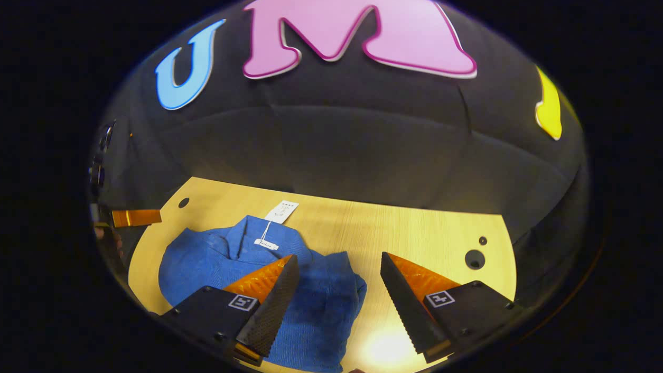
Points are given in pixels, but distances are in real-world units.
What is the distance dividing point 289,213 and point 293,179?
3.64 inches

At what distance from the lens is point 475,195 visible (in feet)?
0.92

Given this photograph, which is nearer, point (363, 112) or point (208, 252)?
point (363, 112)

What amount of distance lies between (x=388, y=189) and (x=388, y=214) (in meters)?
0.06

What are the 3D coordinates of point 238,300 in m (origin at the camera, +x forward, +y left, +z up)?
(0.060, 0.051, -0.068)

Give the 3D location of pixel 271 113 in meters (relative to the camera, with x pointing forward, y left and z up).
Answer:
(0.275, 0.111, 0.155)

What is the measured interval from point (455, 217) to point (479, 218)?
0.263 feet

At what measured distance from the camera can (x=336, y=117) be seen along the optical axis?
25.5cm

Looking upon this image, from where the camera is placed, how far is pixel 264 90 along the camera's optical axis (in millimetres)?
238

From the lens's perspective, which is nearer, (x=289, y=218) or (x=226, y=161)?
(x=289, y=218)

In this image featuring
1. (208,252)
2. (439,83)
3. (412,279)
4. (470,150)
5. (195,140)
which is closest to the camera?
(412,279)

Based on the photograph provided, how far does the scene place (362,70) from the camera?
18.2 centimetres

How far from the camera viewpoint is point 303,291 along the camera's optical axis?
0.22 metres

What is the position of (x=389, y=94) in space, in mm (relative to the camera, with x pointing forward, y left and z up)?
(201, -81, 150)

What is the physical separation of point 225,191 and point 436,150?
0.58 meters

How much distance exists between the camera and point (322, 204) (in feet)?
1.33

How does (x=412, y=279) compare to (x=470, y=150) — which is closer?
(x=412, y=279)

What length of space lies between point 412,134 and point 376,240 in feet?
0.75

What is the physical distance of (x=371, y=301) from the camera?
20.1cm

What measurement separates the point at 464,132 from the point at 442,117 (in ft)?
0.16

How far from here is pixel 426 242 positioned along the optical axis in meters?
0.28

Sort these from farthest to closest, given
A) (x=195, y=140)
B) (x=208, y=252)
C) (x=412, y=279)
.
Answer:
(x=195, y=140)
(x=208, y=252)
(x=412, y=279)

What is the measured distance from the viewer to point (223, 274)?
231 millimetres
